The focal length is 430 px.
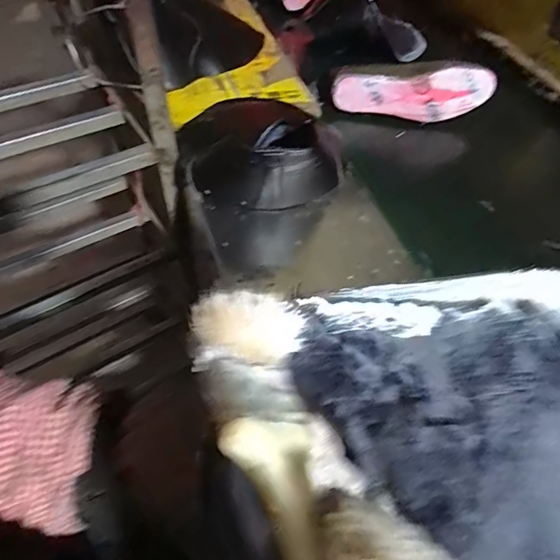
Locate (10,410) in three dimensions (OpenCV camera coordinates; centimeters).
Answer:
(-17.0, 8.2, 26.9)

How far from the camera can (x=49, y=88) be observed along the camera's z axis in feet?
2.052

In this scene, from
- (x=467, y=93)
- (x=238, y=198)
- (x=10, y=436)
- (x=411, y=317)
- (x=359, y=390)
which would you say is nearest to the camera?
(x=411, y=317)

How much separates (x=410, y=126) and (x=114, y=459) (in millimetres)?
687

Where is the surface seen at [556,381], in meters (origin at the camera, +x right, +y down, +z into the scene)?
(0.115, 0.043, 0.178)

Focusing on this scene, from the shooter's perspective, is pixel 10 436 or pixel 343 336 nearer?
pixel 343 336

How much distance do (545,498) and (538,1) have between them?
0.946 meters

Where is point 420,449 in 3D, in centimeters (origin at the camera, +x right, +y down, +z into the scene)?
(7.2, 8.7, 22.0)

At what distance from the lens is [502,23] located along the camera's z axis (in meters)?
0.854

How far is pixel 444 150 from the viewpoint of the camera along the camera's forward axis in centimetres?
77.5

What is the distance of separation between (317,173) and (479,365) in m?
0.338

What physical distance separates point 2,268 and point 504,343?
72.4cm

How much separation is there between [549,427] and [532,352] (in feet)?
0.105

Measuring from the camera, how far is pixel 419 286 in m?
0.181

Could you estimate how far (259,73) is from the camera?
27.85 inches

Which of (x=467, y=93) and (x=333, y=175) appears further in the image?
(x=467, y=93)

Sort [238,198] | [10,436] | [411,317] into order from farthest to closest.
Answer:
1. [238,198]
2. [10,436]
3. [411,317]

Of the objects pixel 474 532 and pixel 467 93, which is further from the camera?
pixel 467 93

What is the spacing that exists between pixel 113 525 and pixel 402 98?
0.679 meters

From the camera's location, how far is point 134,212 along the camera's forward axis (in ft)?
2.460

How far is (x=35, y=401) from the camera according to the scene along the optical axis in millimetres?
279

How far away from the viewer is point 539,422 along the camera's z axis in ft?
0.596

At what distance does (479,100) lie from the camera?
69.3 centimetres
